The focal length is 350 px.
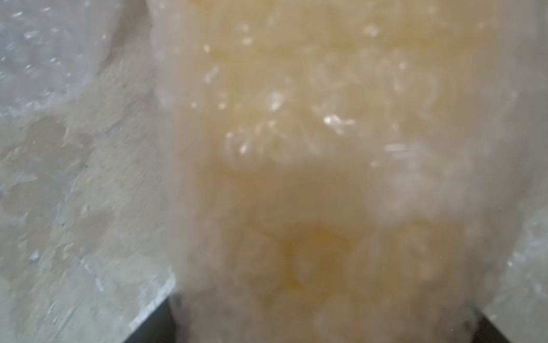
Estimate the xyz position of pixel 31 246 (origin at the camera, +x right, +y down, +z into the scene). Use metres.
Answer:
(-0.089, 0.024, 0.147)

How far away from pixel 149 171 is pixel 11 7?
0.077 meters

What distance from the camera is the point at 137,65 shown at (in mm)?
137

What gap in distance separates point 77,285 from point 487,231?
0.523 ft

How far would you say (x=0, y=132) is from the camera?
14.3 cm

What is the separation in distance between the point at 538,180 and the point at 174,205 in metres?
0.146

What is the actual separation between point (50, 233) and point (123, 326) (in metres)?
0.043

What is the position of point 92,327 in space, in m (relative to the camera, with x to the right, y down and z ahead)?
(-0.066, 0.052, 0.149)

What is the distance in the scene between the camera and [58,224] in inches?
5.73

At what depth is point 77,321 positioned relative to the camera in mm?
149

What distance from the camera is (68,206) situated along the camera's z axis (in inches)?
5.69

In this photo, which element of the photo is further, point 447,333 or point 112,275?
point 112,275

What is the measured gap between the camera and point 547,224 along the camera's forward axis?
136mm

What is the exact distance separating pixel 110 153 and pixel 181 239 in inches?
1.60

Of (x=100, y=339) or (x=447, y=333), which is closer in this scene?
(x=447, y=333)

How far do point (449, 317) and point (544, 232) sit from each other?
0.085m

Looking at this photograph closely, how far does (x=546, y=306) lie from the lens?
0.140 m

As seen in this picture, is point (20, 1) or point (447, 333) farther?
point (20, 1)

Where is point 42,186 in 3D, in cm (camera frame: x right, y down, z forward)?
(-8.6, 0.4, 14.4)

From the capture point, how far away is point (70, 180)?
0.470 feet

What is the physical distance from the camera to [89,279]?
14.7 centimetres
